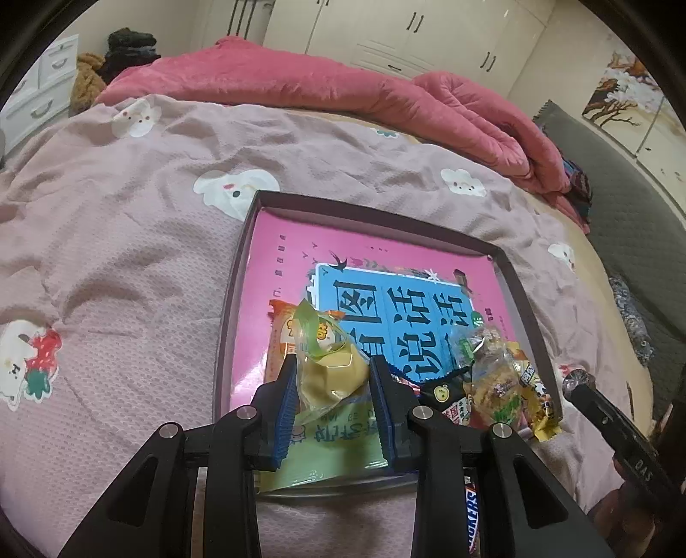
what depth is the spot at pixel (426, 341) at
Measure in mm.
Approximately 215 millimetres.
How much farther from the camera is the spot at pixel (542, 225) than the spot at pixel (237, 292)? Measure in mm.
The spot at pixel (542, 225) is 300 millimetres farther back.
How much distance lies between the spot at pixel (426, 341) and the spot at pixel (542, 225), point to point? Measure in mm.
Estimated: 529 millimetres.
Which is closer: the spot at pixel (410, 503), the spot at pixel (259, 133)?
I'd say the spot at pixel (410, 503).
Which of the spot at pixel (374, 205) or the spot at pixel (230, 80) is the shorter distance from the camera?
The spot at pixel (374, 205), by the look of it.
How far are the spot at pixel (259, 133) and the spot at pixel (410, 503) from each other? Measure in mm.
Best guess: 428 millimetres.
